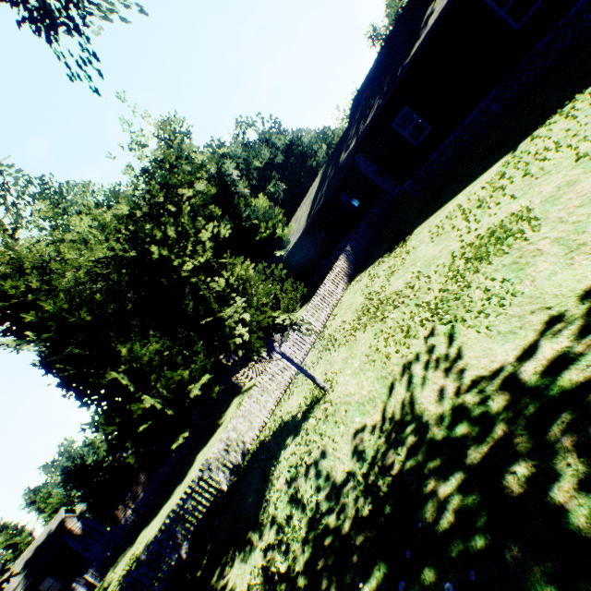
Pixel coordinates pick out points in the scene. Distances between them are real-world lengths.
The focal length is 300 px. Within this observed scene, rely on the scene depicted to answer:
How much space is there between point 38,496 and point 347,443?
2232 inches

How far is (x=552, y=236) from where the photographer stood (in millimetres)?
4887

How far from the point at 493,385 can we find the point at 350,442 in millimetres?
3280

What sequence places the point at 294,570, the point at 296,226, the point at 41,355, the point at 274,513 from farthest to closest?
1. the point at 296,226
2. the point at 41,355
3. the point at 274,513
4. the point at 294,570

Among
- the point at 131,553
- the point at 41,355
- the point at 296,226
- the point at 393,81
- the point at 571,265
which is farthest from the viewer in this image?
the point at 296,226

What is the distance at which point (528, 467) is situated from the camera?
9.96 feet

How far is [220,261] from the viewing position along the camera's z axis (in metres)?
8.16

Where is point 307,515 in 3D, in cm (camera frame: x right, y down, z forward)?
(24, 451, 605)

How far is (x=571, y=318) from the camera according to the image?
3.76 meters

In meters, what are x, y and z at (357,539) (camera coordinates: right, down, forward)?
(0.94, 3.68, 4.45)

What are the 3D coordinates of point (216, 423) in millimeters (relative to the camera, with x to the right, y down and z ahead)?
(-6446, 10442, 24125)

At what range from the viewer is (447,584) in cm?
292

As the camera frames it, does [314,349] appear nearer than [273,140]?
Yes

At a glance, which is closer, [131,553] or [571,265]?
[571,265]

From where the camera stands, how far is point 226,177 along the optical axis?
2922 cm

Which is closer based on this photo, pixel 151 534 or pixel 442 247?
pixel 442 247

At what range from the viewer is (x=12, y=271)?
867 inches

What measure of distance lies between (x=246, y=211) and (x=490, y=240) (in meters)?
26.8

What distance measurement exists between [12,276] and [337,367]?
85.3 ft

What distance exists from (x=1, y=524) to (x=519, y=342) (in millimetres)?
84550

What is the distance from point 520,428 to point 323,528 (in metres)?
3.81

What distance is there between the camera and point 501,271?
553cm

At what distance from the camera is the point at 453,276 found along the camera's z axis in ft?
22.2
